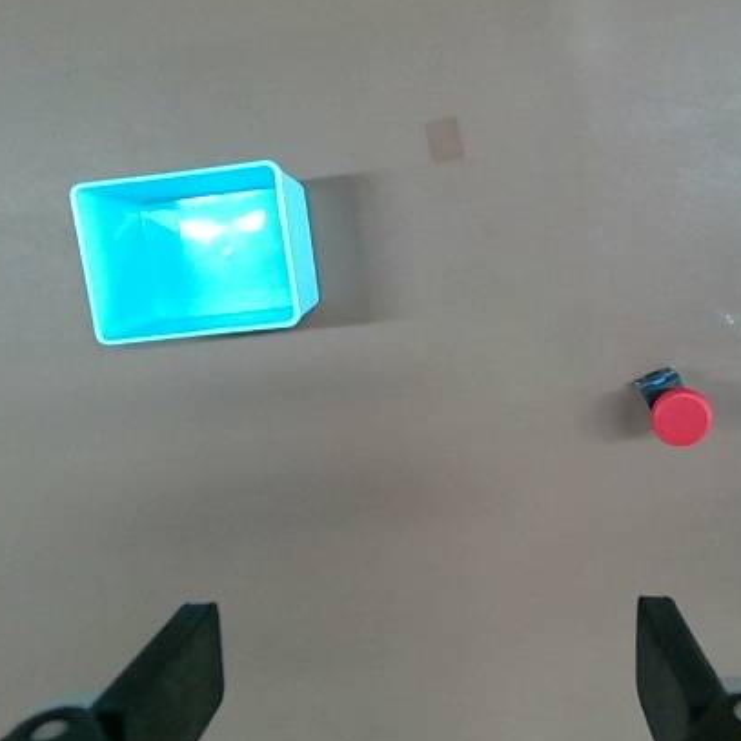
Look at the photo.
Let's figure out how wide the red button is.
0.038 m
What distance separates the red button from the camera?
0.453 m
